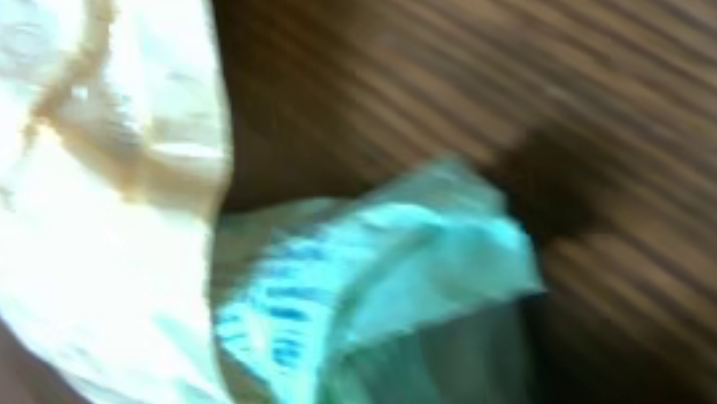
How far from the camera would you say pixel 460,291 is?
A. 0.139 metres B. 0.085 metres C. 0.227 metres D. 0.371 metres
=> B.
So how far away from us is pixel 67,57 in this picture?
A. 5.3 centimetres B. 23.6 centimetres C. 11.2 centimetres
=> C.
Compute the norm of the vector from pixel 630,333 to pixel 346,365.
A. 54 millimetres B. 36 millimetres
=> B.
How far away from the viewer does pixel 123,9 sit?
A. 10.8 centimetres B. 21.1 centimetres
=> A.
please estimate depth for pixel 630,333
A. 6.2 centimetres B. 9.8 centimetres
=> B.
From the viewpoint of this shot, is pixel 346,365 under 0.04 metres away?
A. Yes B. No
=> B.
